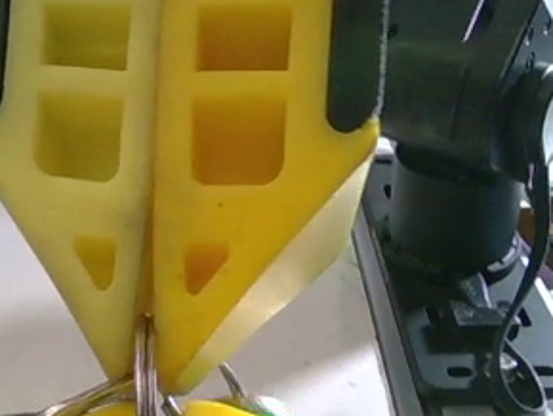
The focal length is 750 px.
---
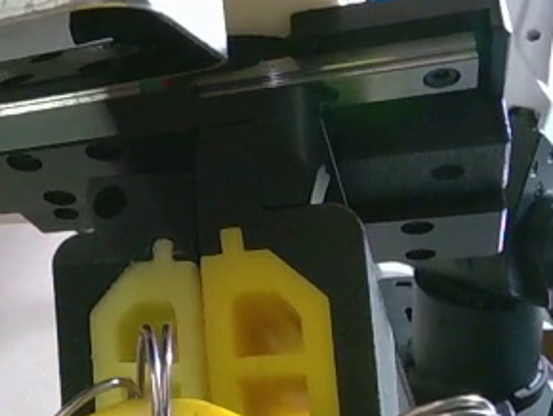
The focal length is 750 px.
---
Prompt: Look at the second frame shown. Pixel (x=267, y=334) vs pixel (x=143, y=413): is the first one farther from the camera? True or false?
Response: True

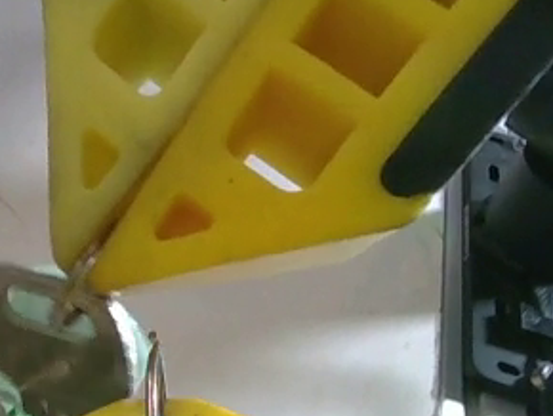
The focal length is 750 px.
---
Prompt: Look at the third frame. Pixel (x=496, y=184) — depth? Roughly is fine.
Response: ~0.46 metres

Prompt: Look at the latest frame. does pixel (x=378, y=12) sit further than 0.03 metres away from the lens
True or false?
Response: True

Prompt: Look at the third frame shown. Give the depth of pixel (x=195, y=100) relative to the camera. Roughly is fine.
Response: ~0.08 metres

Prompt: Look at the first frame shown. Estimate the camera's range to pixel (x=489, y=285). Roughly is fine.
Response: ~0.39 metres

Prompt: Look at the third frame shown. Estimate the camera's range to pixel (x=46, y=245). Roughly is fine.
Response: ~0.37 metres

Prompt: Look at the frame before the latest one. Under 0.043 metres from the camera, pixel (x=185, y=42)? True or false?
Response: False

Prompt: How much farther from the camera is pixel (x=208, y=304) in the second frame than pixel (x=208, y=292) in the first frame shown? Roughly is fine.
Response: 0.04 metres

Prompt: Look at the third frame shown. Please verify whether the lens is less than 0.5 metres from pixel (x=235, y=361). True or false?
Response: True

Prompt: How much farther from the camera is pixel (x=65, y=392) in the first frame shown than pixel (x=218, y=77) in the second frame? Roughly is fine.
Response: 0.21 metres

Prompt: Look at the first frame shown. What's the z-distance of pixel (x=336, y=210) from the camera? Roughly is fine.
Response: ~0.09 metres

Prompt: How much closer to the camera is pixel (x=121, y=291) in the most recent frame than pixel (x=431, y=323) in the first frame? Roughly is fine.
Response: 0.29 metres

